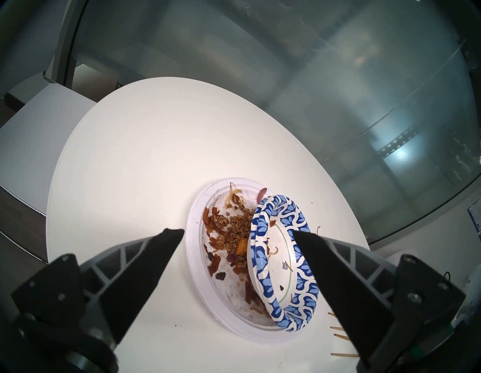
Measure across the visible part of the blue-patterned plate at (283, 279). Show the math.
True size ≈ 16.3 cm
Edge pixels: (271, 196), (291, 331)
Size in pixels = √((291 − 271)² + (331 − 196)²) = 136 px
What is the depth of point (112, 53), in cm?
66.6
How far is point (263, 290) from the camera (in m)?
0.176
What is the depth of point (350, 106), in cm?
78.9
